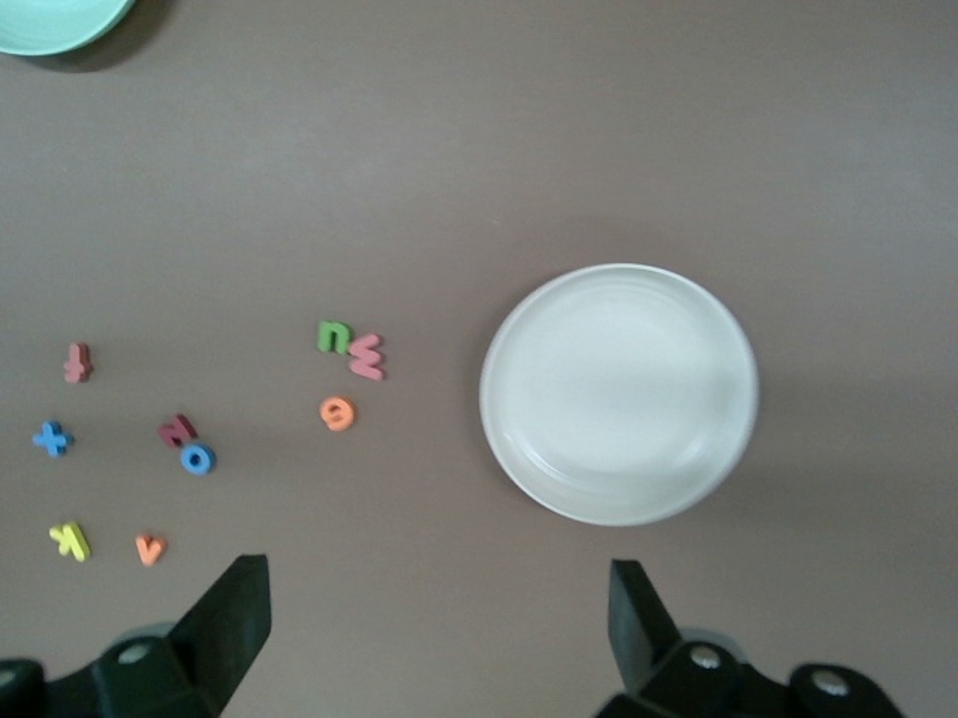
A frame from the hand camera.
Prompt: Give your best guess for how wide the plate seen at (620, 385) is.
Response: 20.2 cm

